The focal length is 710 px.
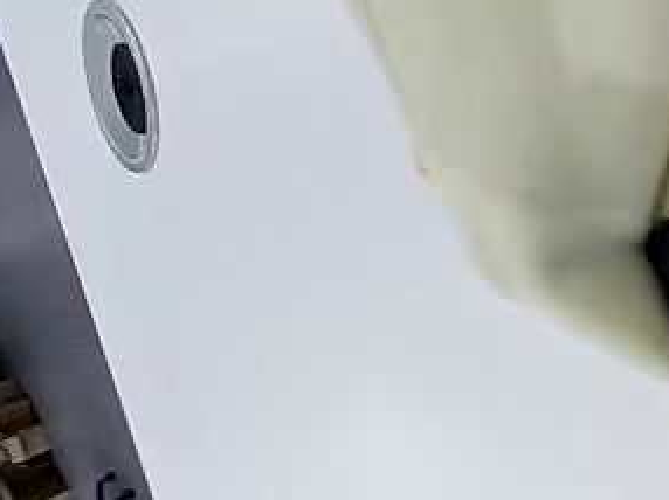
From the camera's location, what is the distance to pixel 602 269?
8.4cm

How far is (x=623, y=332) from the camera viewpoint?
8.3 centimetres

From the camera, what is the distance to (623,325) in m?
0.083

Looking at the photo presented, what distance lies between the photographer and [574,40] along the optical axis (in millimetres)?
75

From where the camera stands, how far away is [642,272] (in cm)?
8.1

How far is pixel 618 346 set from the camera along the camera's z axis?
8.5 centimetres

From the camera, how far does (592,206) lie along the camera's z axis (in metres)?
0.081

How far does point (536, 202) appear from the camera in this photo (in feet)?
0.283

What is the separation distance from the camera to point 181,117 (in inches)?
10.32
